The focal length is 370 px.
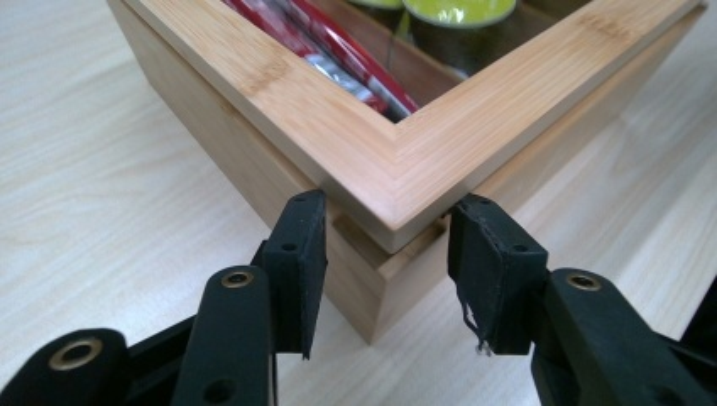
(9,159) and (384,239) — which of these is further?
(9,159)

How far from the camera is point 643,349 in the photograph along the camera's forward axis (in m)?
0.051

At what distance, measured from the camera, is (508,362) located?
15.7 cm

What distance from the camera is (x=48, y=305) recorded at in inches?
6.53

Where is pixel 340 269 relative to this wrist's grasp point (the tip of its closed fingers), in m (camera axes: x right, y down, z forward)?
(-0.015, 0.013, 0.001)

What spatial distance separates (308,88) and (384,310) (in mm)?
70

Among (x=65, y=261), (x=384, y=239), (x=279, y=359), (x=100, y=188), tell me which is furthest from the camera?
(x=100, y=188)

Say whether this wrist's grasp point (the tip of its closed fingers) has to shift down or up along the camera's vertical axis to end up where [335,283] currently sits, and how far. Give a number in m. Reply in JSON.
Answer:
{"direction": "down", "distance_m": 0.023}

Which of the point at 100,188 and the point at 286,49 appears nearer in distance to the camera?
the point at 286,49

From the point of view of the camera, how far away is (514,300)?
0.238 ft

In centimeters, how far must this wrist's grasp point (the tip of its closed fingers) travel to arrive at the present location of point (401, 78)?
7.7

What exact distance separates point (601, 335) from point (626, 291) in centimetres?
15.6

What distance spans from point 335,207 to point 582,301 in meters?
0.058

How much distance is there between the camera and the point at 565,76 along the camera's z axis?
0.105m

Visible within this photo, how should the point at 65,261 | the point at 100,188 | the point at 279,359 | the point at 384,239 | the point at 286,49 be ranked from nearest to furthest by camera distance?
the point at 384,239, the point at 286,49, the point at 279,359, the point at 65,261, the point at 100,188

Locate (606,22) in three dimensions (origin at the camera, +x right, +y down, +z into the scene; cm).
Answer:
(8.7, -6.3, 12.7)

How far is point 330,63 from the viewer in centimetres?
16.3

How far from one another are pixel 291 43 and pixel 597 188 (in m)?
0.186

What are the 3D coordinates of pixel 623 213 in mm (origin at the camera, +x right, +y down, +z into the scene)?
(146, 6, 202)

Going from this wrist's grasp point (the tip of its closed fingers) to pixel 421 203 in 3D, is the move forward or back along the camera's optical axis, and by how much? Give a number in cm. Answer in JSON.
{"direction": "back", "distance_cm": 3.2}

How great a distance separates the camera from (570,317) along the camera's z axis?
58mm

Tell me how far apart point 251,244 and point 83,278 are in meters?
0.079

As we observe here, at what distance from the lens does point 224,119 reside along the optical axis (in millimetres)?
138

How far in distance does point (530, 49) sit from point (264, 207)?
0.407 ft

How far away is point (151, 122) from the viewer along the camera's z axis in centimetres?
23.2

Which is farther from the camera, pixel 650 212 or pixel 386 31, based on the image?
pixel 650 212

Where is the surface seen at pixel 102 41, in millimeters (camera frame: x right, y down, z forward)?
(-196, -124, 279)
